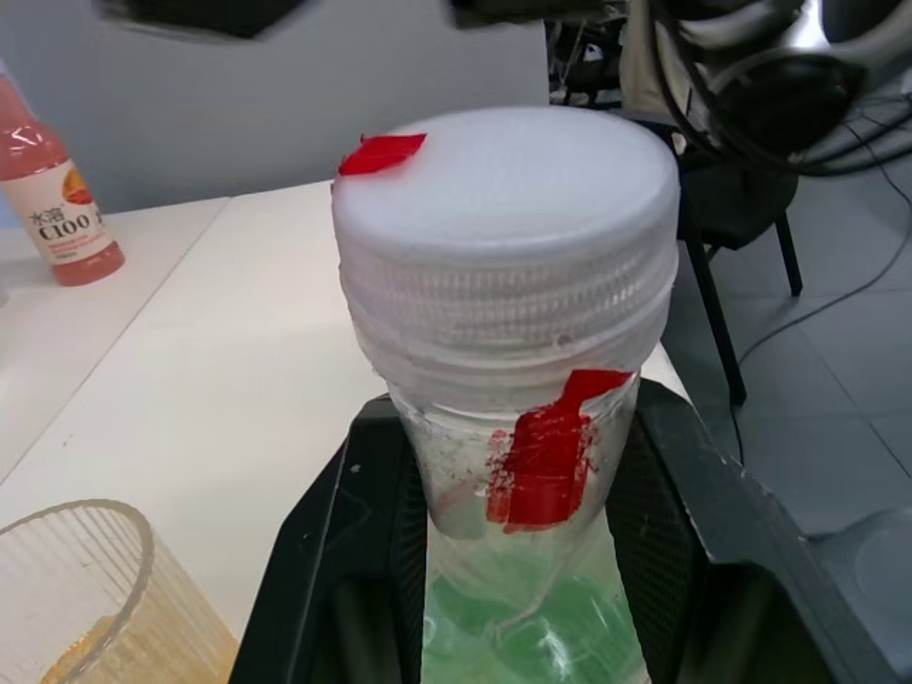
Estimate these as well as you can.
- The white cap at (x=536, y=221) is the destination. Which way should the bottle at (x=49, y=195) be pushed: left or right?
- Right.
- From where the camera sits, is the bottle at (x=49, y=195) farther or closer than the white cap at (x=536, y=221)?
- Farther.
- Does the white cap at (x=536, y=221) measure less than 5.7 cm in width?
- Yes.
